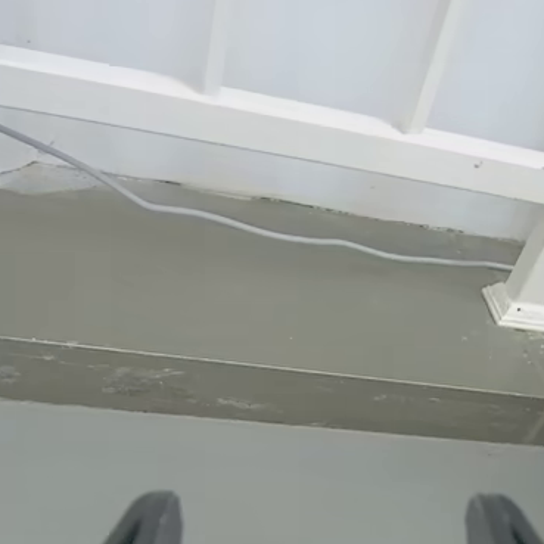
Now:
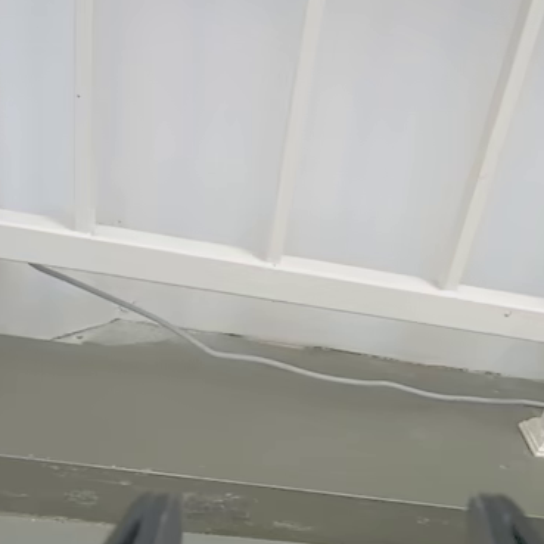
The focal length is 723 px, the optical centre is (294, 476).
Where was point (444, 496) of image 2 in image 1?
[402, 370]
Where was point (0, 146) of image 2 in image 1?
out of view
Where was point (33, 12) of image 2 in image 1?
out of view
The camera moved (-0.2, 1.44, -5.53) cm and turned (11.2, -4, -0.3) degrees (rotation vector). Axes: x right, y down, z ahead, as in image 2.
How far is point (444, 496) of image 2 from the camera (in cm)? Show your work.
Same point in image 1: (402, 370)
Lens distortion: small
Corrected for the turn = (402, 370) rotated by (-11.2, 4, 0.3) degrees = (453, 512)
Parallax in y = 512 - 496 = 16 px
Pixels from centre = 512 - 476 = 36 px
Depth = (focal length * move down - pixels from centre * move ahead) / parallax = (723 * 1.44 - 36 * (-5.53)) / 16 = (1041.12 - (-199.08)) / 16 = 1240.2 / 16 = 77.5 cm
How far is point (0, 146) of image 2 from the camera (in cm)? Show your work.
Same point in image 1: out of view, so can't triangulate
Estimated depth: about 77.5 cm
